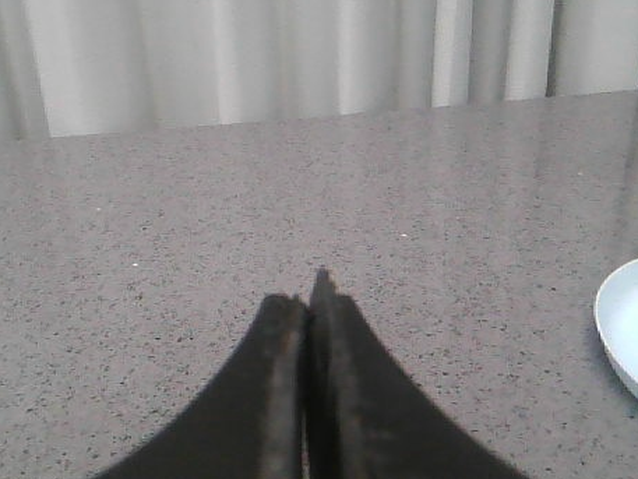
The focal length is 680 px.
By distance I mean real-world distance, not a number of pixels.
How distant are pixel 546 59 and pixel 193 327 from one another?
54.4 centimetres

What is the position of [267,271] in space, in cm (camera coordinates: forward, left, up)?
(48.6, 3.7, -2.3)

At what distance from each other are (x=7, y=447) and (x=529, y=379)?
27.4 cm

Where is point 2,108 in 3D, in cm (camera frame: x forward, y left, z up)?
(73.2, 34.2, 14.2)

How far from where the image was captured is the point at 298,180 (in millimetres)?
615

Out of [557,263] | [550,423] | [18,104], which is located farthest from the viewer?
[18,104]

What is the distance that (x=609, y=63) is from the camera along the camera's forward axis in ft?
2.56

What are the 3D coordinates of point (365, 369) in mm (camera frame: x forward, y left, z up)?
(90, -6, -17)

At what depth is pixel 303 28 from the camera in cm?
72.2

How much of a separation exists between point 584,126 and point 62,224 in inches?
20.15

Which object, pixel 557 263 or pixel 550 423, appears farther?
pixel 557 263

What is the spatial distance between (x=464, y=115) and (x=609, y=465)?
48.4 cm

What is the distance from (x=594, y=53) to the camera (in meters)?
0.78

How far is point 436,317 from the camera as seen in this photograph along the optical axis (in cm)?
43.1

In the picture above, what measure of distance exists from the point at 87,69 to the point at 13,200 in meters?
0.18

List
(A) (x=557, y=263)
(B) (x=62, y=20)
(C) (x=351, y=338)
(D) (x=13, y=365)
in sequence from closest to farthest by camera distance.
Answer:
1. (C) (x=351, y=338)
2. (D) (x=13, y=365)
3. (A) (x=557, y=263)
4. (B) (x=62, y=20)

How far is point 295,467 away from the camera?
7.1cm

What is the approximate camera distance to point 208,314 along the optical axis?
44.4 centimetres

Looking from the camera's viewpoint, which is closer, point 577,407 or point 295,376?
point 295,376

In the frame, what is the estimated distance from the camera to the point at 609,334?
0.39 meters

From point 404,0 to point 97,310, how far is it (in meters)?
0.47

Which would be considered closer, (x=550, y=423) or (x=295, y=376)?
(x=295, y=376)

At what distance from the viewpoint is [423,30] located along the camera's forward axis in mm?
733
